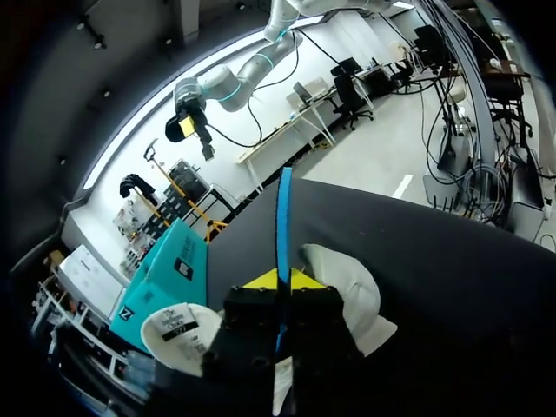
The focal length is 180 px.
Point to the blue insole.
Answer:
(284, 218)

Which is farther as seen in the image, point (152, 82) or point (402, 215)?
point (152, 82)

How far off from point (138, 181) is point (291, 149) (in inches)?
102.56

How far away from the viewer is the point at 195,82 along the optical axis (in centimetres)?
42.7

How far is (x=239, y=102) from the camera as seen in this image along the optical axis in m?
0.54

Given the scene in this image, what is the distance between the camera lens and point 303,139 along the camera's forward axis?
3.28 m

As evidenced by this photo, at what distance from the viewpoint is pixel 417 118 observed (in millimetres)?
1743

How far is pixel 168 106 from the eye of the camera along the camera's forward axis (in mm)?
2324

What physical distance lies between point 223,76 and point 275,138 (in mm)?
2764

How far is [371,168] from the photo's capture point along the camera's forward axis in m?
1.71

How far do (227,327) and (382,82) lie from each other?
460.5 centimetres

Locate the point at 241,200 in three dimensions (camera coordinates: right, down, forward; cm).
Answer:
(-69.4, -8.1, 315.4)

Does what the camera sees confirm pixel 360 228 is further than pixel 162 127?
No

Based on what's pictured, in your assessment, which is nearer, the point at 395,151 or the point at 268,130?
the point at 395,151

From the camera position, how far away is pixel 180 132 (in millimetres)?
376

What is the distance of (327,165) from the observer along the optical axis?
8.064ft

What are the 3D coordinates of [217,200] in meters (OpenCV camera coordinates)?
(-1.084, -0.079, 2.972)

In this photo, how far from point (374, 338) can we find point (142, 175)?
11.076 feet
